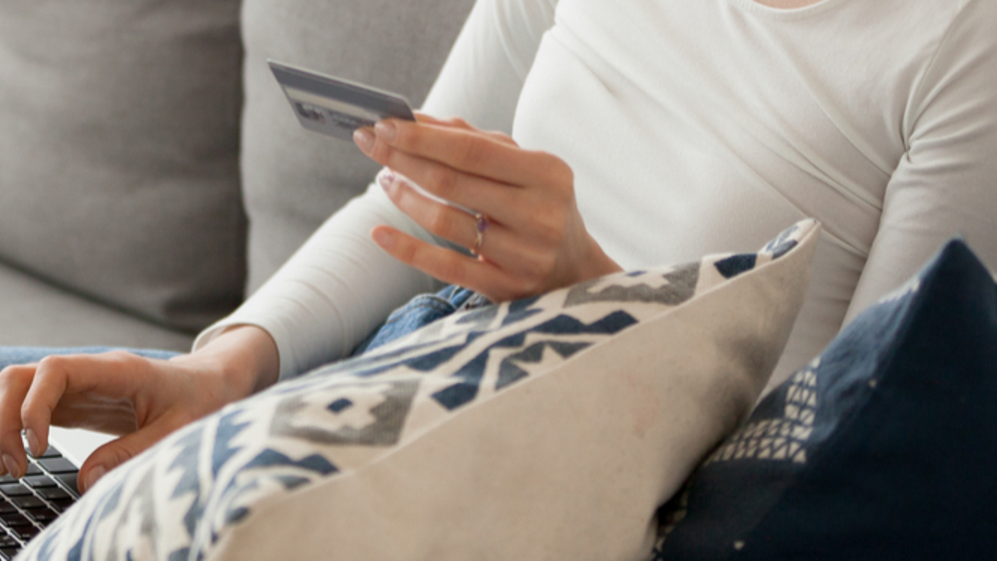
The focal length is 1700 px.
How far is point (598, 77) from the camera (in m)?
1.042
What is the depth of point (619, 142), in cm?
101.1
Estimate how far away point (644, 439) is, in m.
0.674
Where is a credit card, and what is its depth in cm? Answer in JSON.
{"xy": [337, 102], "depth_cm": 81.6}
